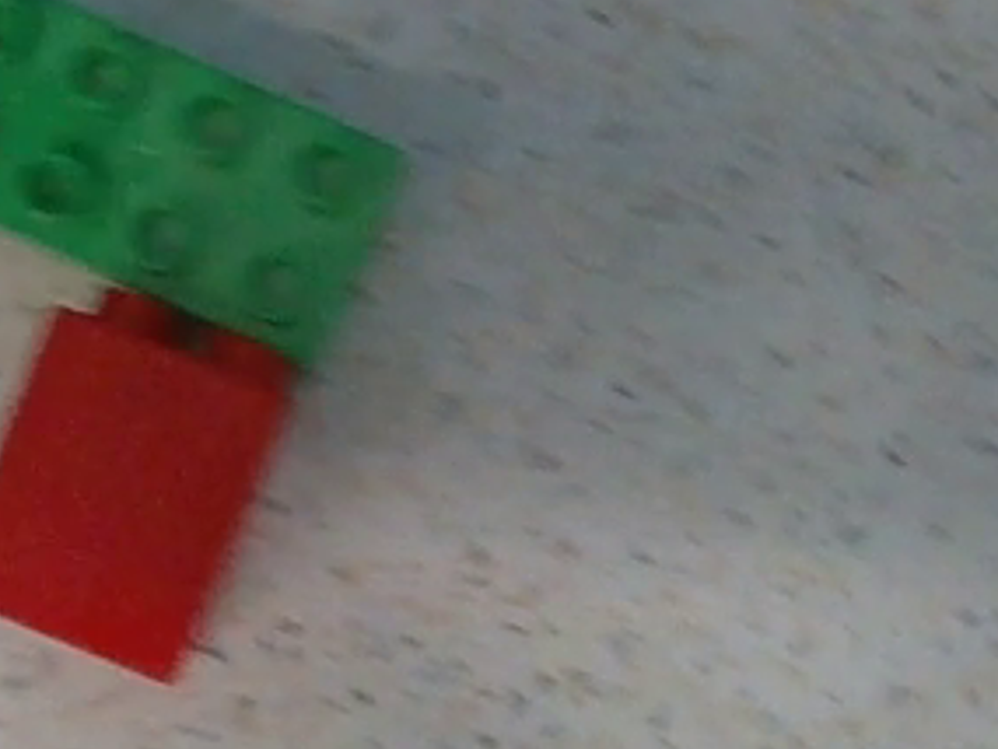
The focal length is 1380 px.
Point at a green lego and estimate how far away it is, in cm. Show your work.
Location: (183, 180)
Edge pixels: (100, 271), (192, 59)
Apparent span = √((192 − 100)² + (271 − 59)²) = 231 px
Physical span ≈ 3.0 cm
Depth = focal length × physical span / apparent span = 1380 × 3.0 / 231 = 17.9 cm
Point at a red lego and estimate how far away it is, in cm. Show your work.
Location: (145, 425)
Edge pixels: (57, 639), (190, 319)
Apparent span = √((190 − 57)² + (639 − 319)²) = 347 px
Physical span ≈ 4.3 cm
Depth = focal length × physical span / apparent span = 1380 × 4.3 / 347 = 17.1 cm
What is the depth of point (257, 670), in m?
0.20
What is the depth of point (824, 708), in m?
0.20
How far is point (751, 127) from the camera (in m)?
0.20
